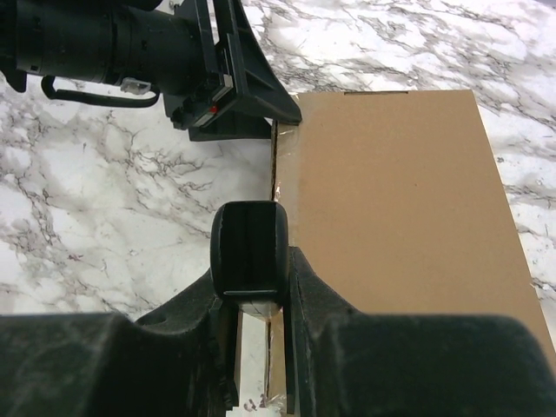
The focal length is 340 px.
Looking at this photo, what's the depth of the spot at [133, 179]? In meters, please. Its depth is about 0.363 m.
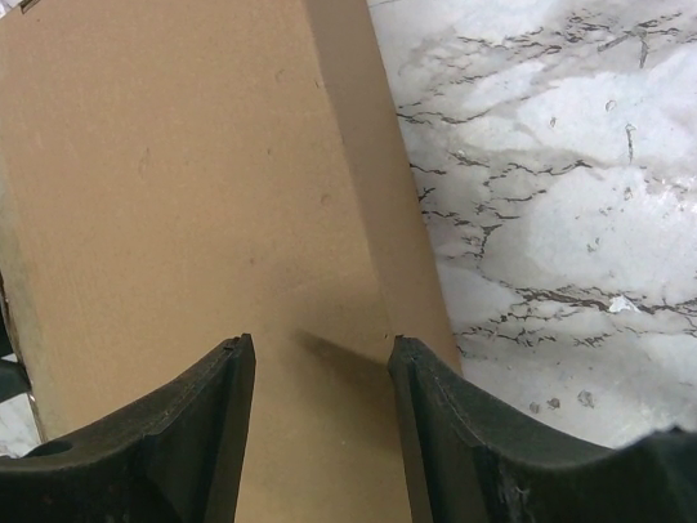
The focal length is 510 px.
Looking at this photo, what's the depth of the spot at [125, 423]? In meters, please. Its depth is about 0.084 m.
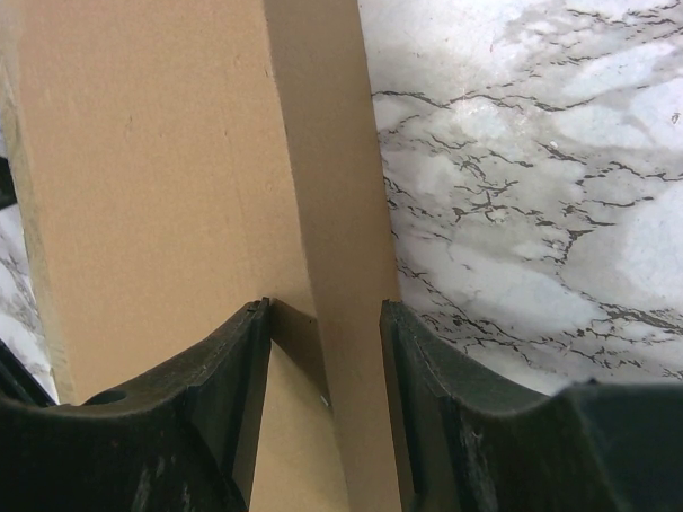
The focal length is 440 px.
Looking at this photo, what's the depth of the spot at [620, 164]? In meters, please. Its depth is about 0.140 m.
